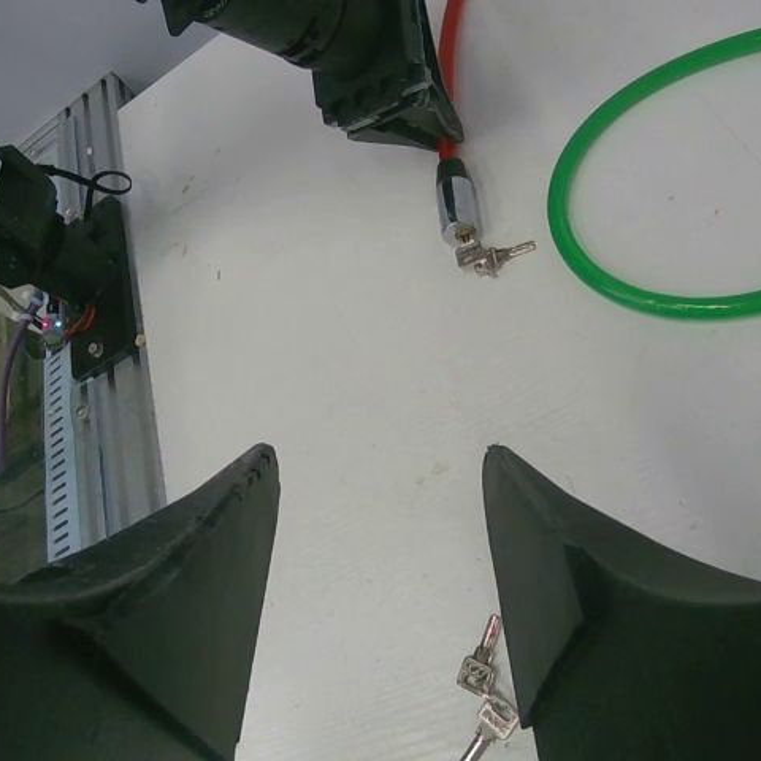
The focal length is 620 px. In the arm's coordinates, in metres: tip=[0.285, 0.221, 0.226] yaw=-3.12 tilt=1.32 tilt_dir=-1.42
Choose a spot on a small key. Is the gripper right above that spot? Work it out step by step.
Small key: at (474, 677)
Going straight down, the gripper lands at: (555, 561)
Offset right in the picture ≈ -0.046 m
Offset up in the picture ≈ -0.057 m
Picture right, in the arm's axes = (cos(yaw), sin(yaw)) = (cos(-3.12), sin(-3.12)) = (-1.000, -0.022)
Picture up, in the arm's axes = (-sin(yaw), cos(yaw)) = (0.022, -1.000)
Move = offset right × picture right + offset up × picture up = -0.046 × (-1.000, -0.022) + (-0.057) × (0.022, -1.000) = (0.045, 0.058) m
New position = tip + move = (0.285, 0.221) + (0.045, 0.058) = (0.330, 0.279) m
Length of the move = √(0.045² + 0.058²) = 0.073 m
Lined up (within 0.02 m)? 0.073 ≥ 0.02, so no
